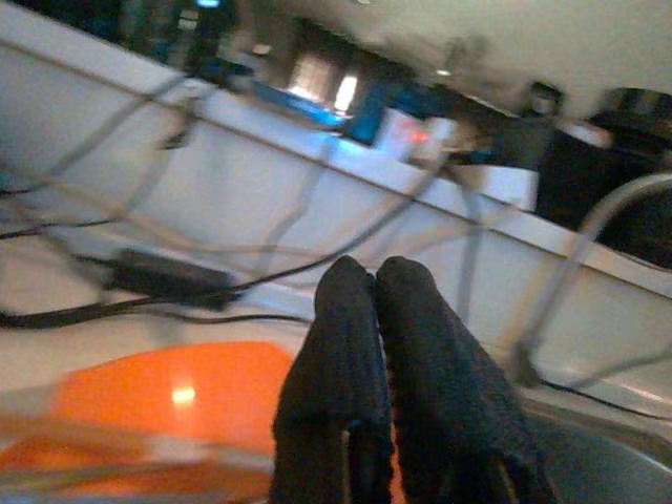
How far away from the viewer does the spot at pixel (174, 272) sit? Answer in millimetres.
475 millimetres.
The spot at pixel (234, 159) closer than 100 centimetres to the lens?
Yes.
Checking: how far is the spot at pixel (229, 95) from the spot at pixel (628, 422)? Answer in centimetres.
75.6 centimetres.
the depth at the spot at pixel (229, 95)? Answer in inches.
18.6 inches.
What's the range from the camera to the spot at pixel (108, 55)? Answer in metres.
0.449 metres.
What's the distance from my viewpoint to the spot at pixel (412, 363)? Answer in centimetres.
6.5 centimetres.
